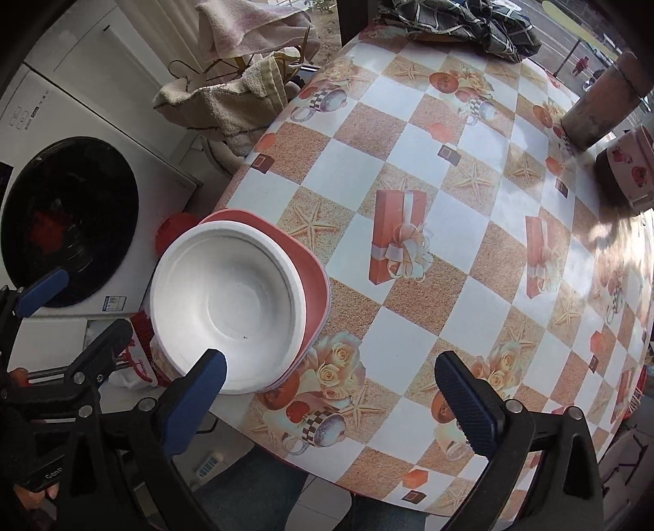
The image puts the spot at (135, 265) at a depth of 26.2 inches.
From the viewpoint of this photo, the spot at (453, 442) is 7.1 inches away.
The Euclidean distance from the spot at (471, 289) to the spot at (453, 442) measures 5.8 inches.
